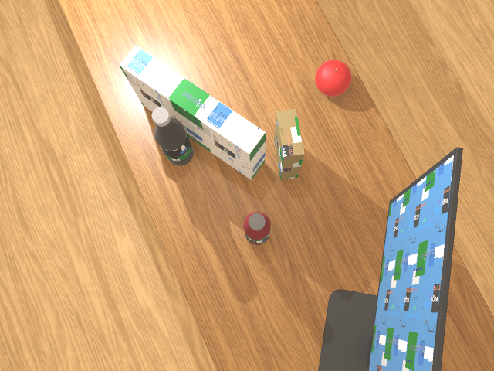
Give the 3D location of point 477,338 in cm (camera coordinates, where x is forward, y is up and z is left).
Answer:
(103.4, -30.6, -46.0)

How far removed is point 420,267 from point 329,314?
0.344 meters

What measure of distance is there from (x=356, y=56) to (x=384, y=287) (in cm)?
121.4

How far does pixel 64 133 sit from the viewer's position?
6.226ft

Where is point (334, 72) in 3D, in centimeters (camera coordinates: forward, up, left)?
(109.2, 23.9, -18.5)

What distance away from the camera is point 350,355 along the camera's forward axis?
102.4cm

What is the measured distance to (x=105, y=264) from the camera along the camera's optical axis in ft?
5.862

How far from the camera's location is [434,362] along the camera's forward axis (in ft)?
2.027

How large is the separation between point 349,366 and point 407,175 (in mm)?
414

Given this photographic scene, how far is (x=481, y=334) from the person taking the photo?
103.6cm

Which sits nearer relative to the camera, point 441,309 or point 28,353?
point 441,309

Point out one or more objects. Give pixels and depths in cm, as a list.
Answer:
- box (197, 113): 94.3 cm

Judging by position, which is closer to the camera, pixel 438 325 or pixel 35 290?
pixel 438 325

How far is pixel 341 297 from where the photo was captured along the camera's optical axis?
1.049 meters

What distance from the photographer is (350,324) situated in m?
1.037

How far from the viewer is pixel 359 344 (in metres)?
1.028

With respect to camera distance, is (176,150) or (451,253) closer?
(451,253)

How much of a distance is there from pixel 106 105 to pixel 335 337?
702 millimetres
